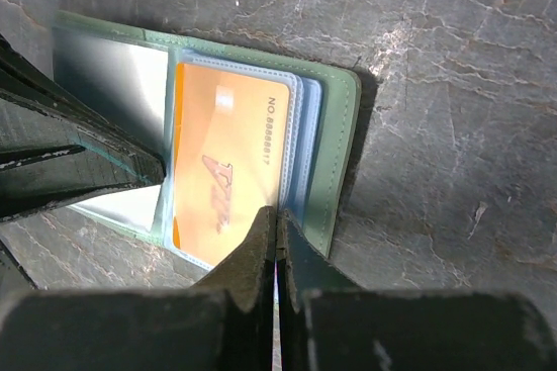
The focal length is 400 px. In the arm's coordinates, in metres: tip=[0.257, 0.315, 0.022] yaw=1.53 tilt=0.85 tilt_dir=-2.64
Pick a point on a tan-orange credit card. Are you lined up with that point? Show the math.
Tan-orange credit card: at (229, 113)
Where the gripper would land if lowered straight down: (291, 209)
Offset right in the image: about -0.019 m
Offset up in the image: about 0.038 m
Image right, in the arm's axes = (cos(yaw), sin(yaw)) = (cos(1.53), sin(1.53)) = (0.041, 0.999)
Image up, in the arm's axes = (-sin(yaw), cos(yaw)) = (-0.999, 0.041)
Move = offset right * image right + offset up * image up = -0.019 * (0.041, 0.999) + 0.038 * (-0.999, 0.041) = (-0.039, -0.017) m
New position = tip + move = (0.257, 0.315) + (-0.039, -0.017) = (0.218, 0.298) m
Length of the move = sqrt((-0.039)^2 + (-0.017)^2) = 0.043 m
Lined up (within 0.02 m)? 0.043 >= 0.02, so no
